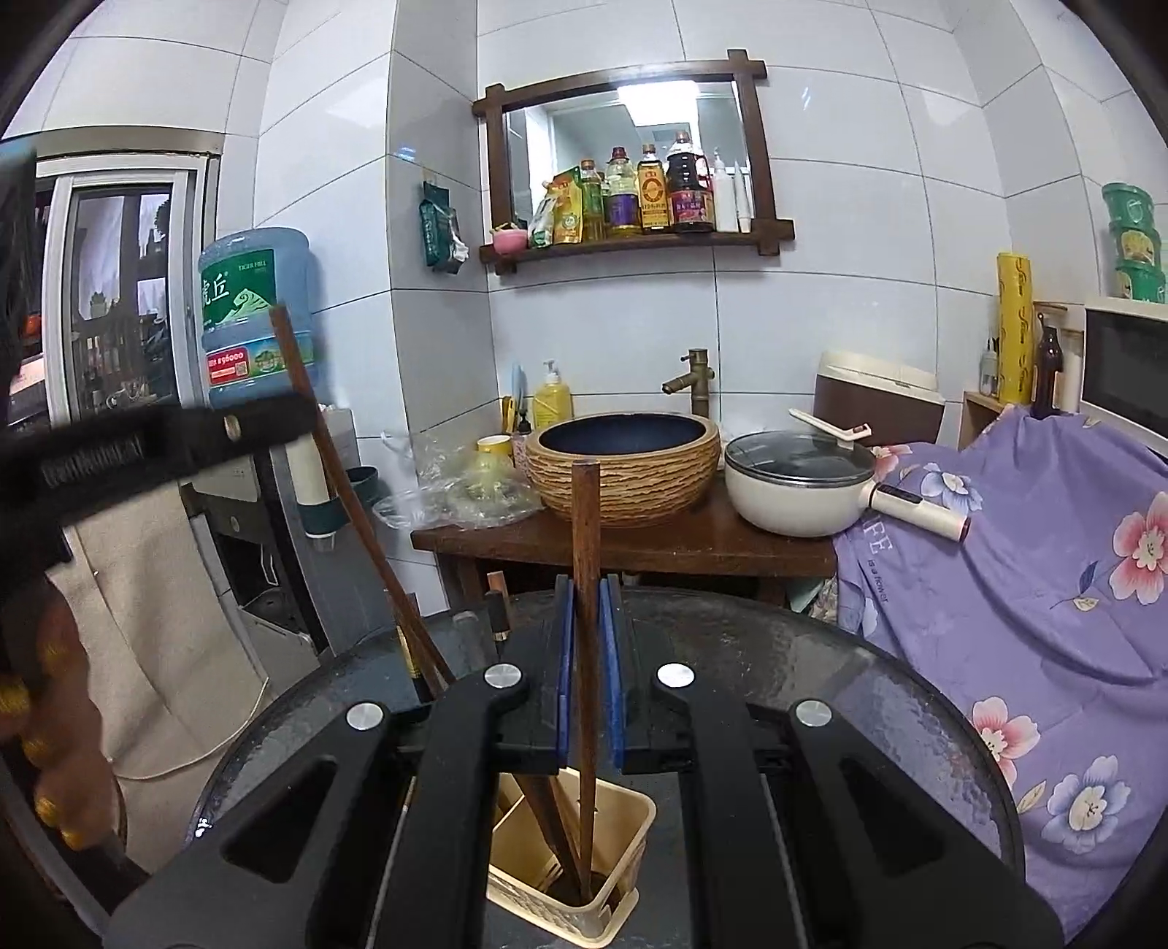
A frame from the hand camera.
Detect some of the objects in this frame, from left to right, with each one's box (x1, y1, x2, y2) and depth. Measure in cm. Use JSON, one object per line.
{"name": "blue water jug", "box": [198, 228, 317, 407], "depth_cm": 60.2}
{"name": "clear plastic bag", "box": [373, 433, 543, 531], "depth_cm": 88.5}
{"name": "wood framed mirror", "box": [472, 49, 794, 274], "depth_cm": 95.8}
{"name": "round textured basin", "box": [527, 413, 721, 526], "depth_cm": 72.9}
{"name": "yellow soap bottle", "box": [533, 360, 573, 429], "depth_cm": 110.0}
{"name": "dark sauce bottle", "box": [666, 130, 715, 233], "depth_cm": 81.0}
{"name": "white electric pot", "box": [725, 410, 970, 542], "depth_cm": 63.0}

